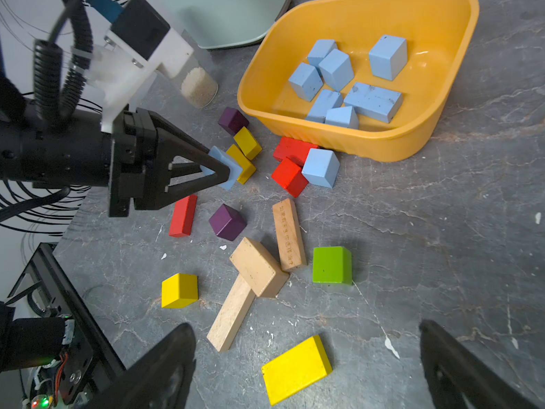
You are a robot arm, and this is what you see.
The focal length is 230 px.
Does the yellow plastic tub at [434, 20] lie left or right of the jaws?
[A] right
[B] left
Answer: [A]
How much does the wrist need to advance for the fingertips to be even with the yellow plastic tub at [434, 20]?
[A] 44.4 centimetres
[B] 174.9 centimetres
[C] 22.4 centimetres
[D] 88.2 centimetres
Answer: [C]
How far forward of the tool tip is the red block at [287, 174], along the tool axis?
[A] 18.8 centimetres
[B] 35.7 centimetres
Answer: [A]
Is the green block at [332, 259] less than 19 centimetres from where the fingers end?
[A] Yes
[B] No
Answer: [A]
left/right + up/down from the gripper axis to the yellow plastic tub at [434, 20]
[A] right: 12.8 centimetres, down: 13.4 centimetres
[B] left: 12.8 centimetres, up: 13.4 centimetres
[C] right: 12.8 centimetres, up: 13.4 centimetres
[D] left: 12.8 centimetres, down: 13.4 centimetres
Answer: [C]
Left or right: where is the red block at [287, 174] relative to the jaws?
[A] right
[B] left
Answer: [B]
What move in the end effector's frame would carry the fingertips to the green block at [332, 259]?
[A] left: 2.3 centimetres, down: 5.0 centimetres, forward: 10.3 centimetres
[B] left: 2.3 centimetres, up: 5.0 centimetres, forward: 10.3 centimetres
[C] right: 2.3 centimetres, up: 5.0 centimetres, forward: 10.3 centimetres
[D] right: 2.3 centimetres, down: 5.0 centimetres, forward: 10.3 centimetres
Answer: [D]
